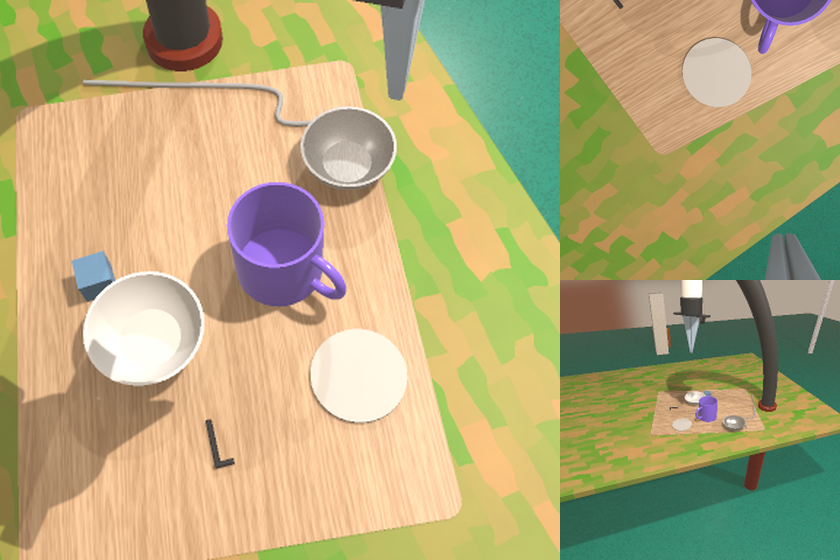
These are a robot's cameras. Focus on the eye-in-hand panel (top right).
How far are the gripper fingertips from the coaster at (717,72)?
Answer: About 337 millimeters straight-line.
